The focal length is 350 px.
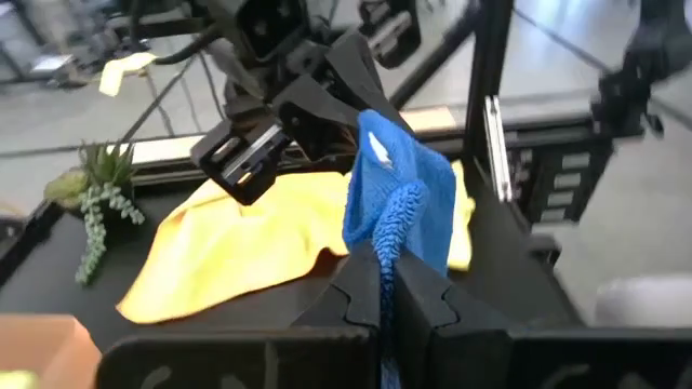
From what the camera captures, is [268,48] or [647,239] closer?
[268,48]

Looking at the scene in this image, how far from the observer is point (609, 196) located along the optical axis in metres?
1.57

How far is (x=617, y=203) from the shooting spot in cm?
153.4

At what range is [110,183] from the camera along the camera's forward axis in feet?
1.69

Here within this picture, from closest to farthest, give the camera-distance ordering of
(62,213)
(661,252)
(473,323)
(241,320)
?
(473,323) → (241,320) → (62,213) → (661,252)

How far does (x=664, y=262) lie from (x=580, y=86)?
161.1cm

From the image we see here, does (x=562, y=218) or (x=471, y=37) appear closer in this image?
(x=471, y=37)

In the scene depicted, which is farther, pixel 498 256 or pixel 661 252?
pixel 661 252

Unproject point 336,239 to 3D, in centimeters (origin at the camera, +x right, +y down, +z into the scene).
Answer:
(-1.6, 5.6, 47.0)

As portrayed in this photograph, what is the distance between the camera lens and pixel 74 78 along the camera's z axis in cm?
356.2

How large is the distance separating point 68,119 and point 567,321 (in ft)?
12.49

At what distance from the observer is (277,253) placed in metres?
0.45

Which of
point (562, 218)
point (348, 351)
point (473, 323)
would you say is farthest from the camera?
point (562, 218)

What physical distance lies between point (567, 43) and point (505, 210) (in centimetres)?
334.3

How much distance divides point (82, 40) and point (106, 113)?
1659 millimetres

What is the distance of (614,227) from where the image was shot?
143.2cm

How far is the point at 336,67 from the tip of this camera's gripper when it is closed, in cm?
14.1

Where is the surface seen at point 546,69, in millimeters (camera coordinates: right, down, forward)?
(1533, -993, 2690)

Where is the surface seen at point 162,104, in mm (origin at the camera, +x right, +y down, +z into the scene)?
(-1604, -806, 2997)

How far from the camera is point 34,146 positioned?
8.777 ft

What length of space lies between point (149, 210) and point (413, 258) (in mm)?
586

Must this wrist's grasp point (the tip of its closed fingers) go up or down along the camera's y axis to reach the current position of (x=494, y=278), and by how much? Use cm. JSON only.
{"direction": "down", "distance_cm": 7.5}

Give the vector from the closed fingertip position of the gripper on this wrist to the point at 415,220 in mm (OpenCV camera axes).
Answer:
(10, -12, -5)

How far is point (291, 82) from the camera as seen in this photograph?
222 mm

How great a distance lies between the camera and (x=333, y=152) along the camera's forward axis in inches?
9.40

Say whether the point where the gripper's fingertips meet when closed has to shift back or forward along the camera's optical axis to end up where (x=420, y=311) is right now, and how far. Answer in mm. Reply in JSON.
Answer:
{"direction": "back", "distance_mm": 44}

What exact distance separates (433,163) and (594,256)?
1.55 meters
